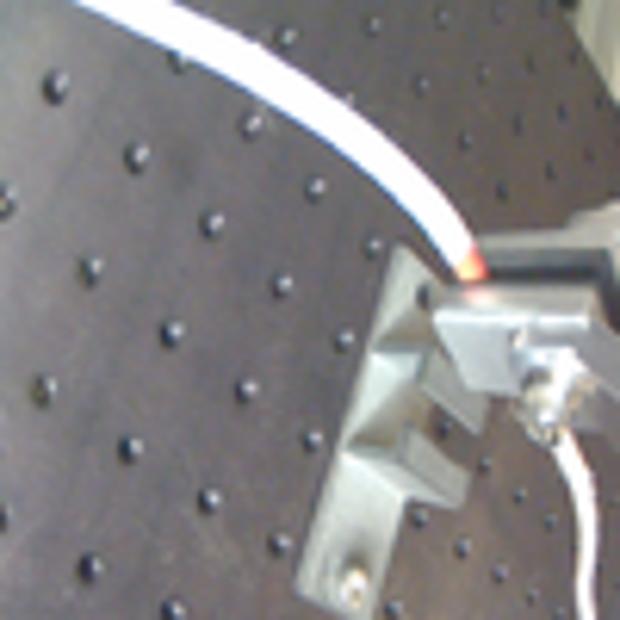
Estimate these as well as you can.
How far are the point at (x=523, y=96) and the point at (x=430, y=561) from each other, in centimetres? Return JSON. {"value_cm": 14.5}
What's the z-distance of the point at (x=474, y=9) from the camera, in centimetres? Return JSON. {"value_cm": 24.3}
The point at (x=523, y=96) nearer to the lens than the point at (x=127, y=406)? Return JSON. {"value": false}
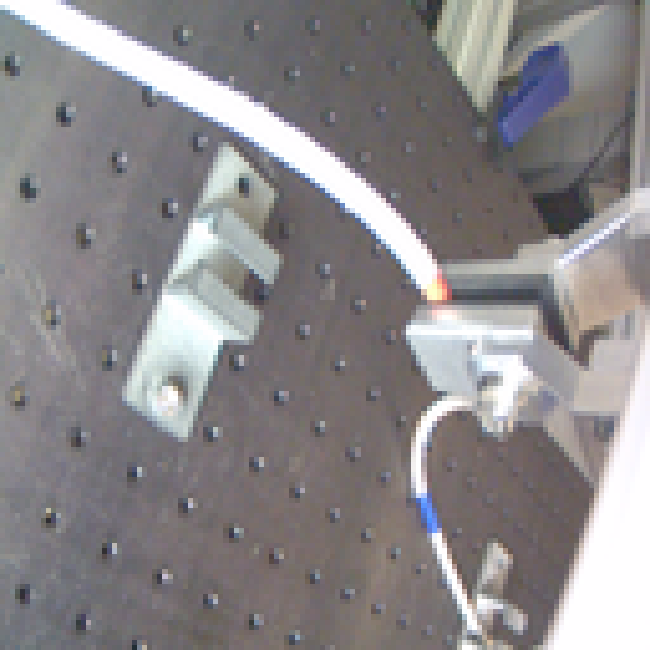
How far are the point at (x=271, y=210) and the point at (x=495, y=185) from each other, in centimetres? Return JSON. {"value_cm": 17.6}
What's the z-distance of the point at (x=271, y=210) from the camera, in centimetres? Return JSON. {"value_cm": 23.9}
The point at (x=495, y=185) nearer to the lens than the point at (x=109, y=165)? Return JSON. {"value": false}
